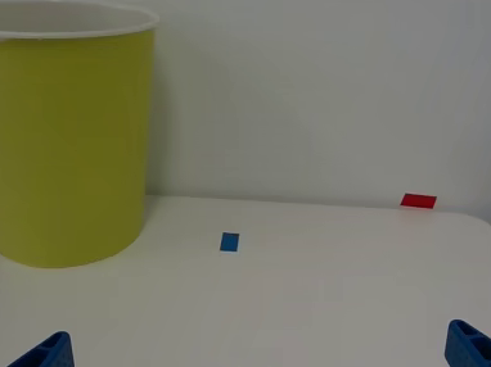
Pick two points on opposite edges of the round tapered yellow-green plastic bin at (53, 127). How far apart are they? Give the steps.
Real size ~ 28.4 cm
Edges: (55, 1), (55, 266)
Apparent size = 266 - 1 = 265 px
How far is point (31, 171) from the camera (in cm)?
44.1
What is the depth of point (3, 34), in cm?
37.3
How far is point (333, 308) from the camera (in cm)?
47.4
